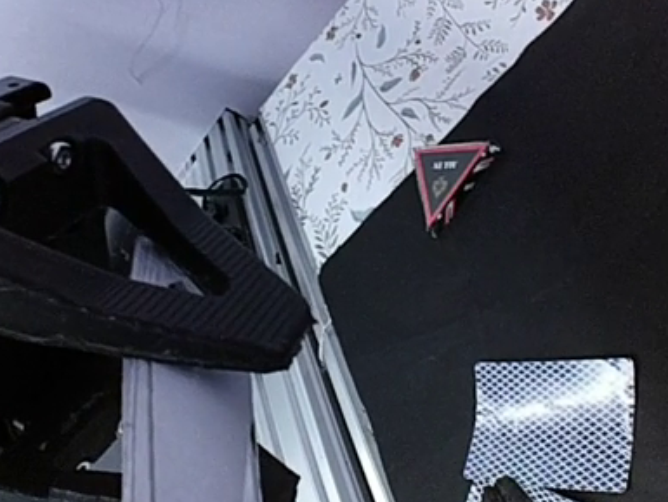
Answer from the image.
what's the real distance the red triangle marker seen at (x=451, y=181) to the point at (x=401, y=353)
about 108 millimetres

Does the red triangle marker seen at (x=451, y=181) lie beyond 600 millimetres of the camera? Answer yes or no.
no

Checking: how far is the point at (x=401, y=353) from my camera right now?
about 352 millimetres

